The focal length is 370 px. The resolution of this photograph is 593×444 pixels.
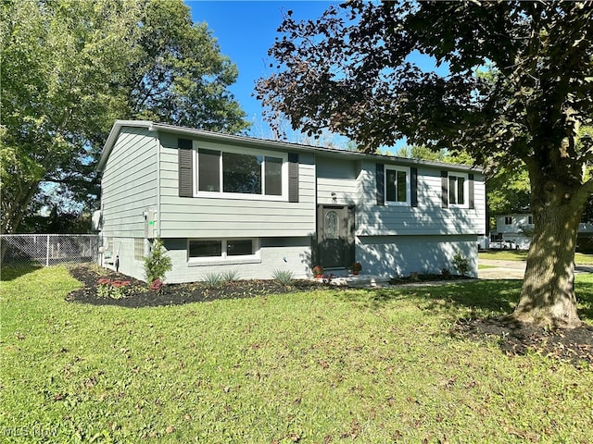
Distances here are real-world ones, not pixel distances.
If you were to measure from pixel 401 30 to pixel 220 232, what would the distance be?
6050mm

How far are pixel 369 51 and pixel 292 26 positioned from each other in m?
1.34

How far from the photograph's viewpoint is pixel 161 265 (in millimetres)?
8516

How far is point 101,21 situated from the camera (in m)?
17.1

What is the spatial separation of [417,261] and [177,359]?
1078 cm

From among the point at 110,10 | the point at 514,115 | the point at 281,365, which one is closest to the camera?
the point at 281,365

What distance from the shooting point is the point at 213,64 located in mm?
24719

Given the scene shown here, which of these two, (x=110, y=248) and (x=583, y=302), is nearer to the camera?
(x=583, y=302)

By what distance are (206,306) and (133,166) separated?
574 cm

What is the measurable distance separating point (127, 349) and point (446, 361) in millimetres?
3770

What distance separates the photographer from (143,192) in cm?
961

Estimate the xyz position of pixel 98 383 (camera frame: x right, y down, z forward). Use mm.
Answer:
(-1921, 1570, 3580)

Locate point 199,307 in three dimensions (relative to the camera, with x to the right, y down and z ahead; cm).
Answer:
(-176, 156, 671)

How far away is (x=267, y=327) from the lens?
543 cm

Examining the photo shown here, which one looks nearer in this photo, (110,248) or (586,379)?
(586,379)

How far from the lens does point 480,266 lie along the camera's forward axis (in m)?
18.7

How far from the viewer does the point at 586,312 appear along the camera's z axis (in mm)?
6133

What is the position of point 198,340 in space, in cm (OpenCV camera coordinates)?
(-128, 156, 483)

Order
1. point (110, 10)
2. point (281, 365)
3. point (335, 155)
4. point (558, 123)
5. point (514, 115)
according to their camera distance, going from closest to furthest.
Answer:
point (281, 365) < point (558, 123) < point (514, 115) < point (335, 155) < point (110, 10)

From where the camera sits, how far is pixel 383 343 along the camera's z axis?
4.76 metres

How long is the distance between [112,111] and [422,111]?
1516 centimetres

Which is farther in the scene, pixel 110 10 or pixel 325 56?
pixel 110 10

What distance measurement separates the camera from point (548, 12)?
4781mm
